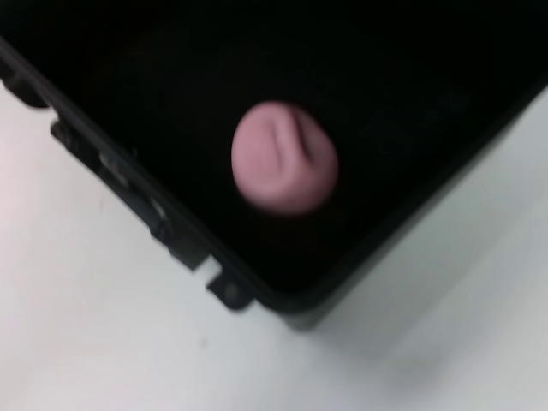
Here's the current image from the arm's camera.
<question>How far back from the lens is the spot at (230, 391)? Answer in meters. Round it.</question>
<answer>0.29 m.</answer>
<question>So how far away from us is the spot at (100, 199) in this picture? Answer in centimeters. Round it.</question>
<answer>34 cm.</answer>
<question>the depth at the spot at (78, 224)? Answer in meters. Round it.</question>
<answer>0.33 m.</answer>
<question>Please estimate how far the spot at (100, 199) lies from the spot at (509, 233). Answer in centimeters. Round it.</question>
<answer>25 cm.</answer>
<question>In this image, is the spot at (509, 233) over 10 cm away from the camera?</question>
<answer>Yep.</answer>
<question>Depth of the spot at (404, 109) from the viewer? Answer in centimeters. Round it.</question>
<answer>33 cm.</answer>
